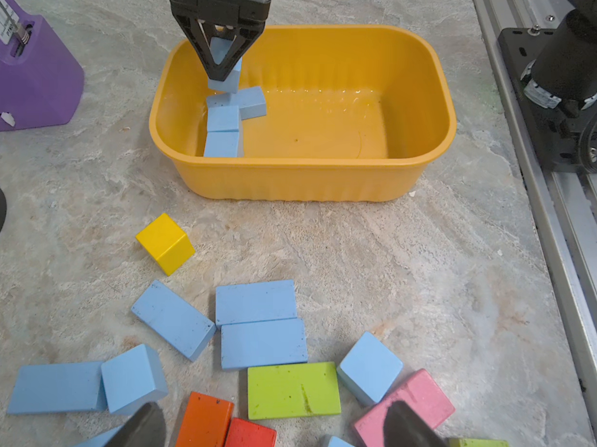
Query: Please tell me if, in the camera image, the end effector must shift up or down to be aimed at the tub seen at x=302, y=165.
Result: up
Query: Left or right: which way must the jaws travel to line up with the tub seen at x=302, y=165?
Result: right
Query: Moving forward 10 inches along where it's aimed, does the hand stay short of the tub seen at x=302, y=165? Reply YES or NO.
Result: NO
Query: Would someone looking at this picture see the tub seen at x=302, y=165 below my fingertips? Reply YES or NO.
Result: NO
